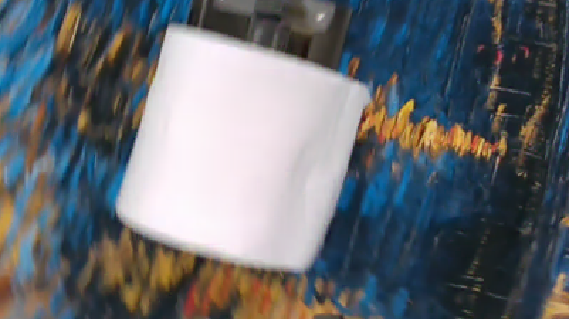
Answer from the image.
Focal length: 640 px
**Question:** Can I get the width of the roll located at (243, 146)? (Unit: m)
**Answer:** 0.113 meters

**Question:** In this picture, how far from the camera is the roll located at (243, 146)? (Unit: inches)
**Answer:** 12.5 inches

